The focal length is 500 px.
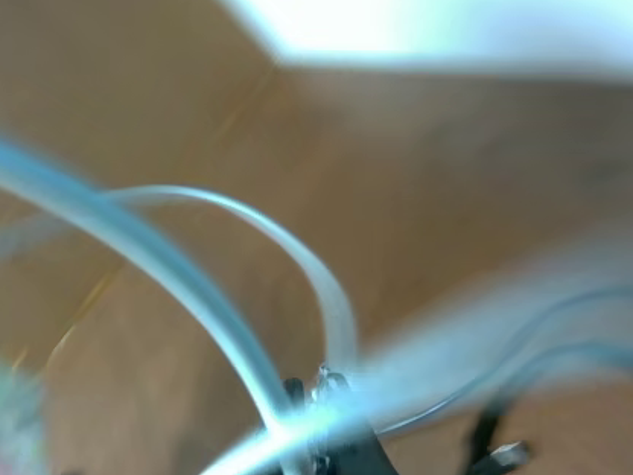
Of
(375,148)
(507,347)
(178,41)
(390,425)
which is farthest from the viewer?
(178,41)

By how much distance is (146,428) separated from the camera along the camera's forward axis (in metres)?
0.62

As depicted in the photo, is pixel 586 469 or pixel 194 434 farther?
pixel 194 434

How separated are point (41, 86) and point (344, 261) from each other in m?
0.62

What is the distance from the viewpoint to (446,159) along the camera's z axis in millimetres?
540

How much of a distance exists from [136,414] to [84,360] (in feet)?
0.83

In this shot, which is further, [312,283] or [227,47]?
[227,47]

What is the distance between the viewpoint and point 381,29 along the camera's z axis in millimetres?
668

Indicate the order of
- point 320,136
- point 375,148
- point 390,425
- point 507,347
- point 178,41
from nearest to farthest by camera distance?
point 507,347 → point 390,425 → point 375,148 → point 320,136 → point 178,41

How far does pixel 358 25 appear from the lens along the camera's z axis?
0.70 meters

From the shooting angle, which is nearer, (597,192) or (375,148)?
(597,192)

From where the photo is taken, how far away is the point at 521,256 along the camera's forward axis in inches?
16.58

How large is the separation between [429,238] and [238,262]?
0.995ft

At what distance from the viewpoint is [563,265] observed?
39.3 centimetres

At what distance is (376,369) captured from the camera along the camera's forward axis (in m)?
0.45

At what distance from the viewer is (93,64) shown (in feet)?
2.77

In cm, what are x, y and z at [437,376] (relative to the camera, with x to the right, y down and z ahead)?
(10.0, 11.5, 40.9)

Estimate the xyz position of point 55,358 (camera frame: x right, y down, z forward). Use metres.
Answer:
(-0.507, 0.235, 0.933)

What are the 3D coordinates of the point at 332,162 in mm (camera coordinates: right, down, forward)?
(21, -103, 679)

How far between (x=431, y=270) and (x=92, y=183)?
27.25 inches

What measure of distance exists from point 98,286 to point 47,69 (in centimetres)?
41.1

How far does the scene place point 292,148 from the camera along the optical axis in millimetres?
770

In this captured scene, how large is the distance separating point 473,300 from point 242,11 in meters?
0.76
